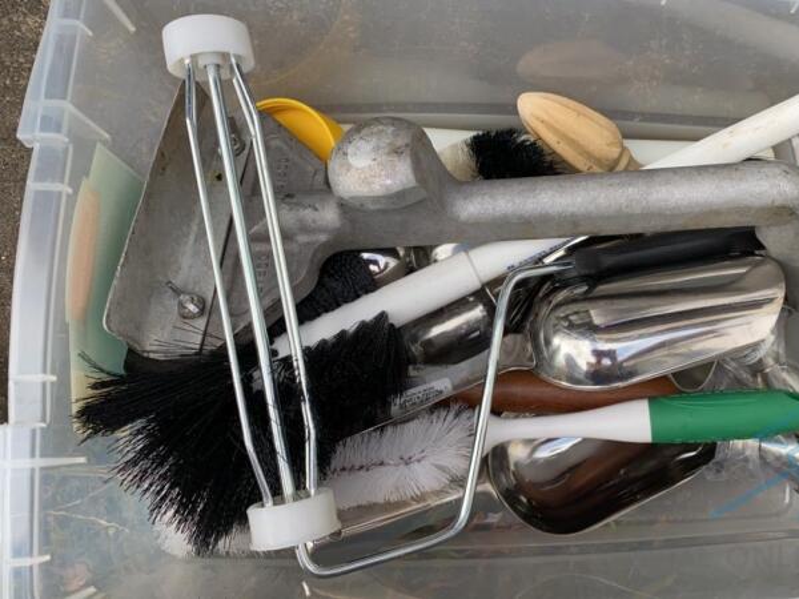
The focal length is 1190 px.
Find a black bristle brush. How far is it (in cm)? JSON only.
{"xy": [205, 414], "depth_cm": 63.3}
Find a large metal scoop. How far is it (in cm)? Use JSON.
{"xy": [436, 214], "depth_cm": 65.9}
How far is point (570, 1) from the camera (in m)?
0.737
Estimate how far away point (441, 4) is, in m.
0.736
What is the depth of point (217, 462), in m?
0.636
